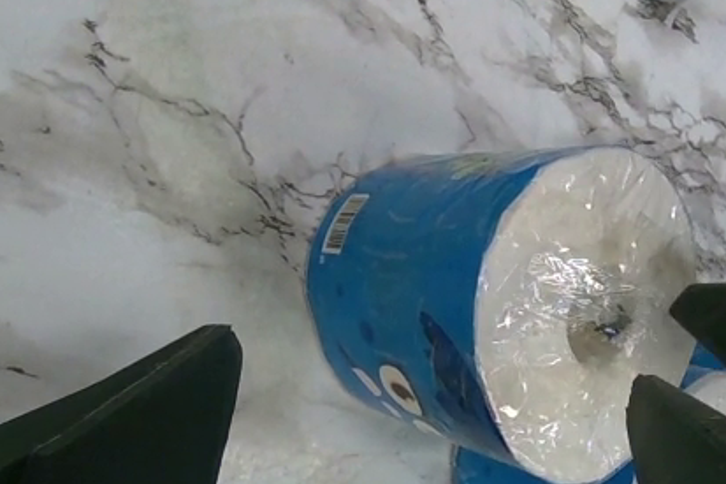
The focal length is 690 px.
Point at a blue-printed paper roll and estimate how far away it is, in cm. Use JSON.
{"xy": [491, 293], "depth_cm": 19.0}
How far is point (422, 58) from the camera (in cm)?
28.9
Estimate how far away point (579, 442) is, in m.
0.22
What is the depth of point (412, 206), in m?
0.23
